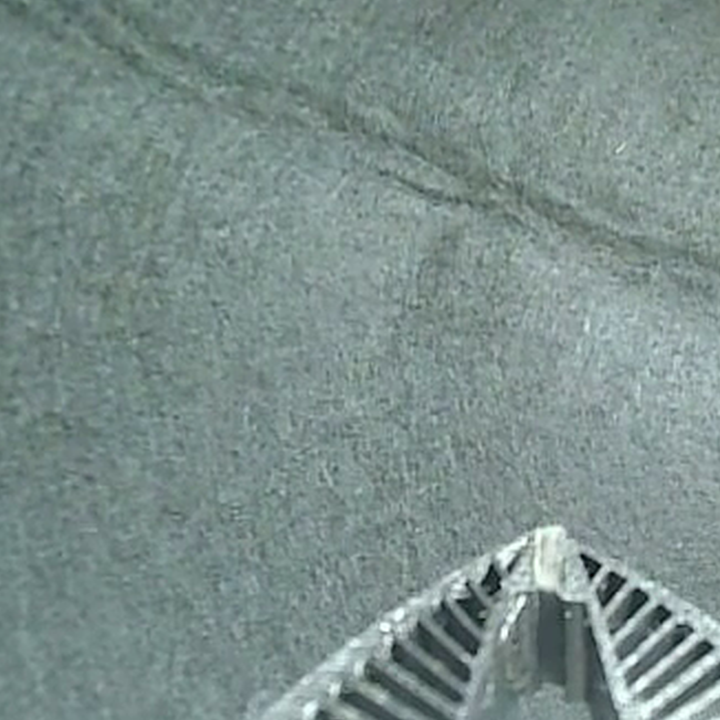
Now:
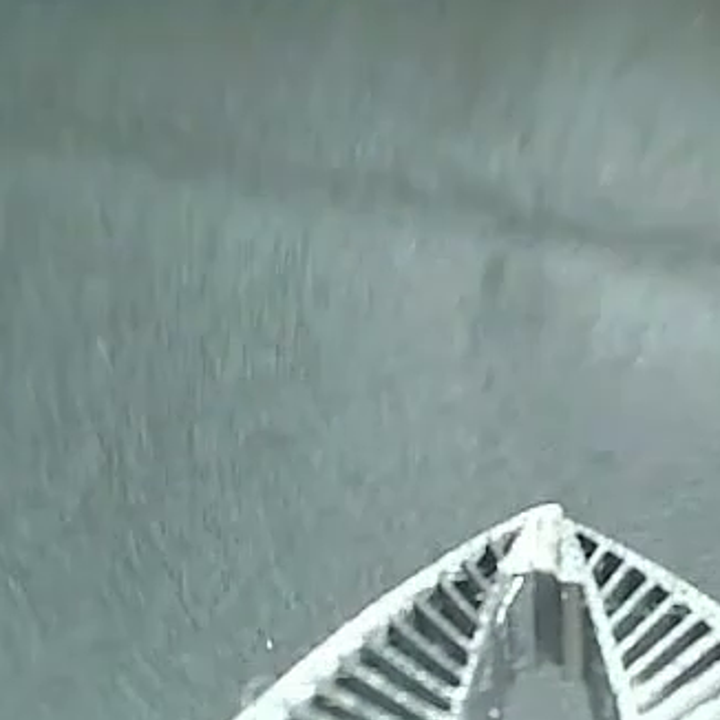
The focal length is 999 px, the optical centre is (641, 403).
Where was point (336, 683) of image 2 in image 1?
on the gripper
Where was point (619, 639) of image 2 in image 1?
on the gripper
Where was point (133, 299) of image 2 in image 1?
out of view
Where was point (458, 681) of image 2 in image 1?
on the gripper
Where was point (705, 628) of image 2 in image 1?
on the gripper
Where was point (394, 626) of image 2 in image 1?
on the gripper
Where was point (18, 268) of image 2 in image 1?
out of view
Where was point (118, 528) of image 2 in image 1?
out of view
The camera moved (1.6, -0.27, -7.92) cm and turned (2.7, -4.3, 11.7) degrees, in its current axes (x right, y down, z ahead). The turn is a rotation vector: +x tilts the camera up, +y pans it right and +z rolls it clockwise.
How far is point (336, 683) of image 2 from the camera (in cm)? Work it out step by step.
Match in image 1: it moves with the camera, so can't triangulate
Depth by eye ~ 9.5 cm
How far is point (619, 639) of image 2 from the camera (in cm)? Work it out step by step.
Match in image 1: it moves with the camera, so can't triangulate
Depth by eye ~ 10.8 cm
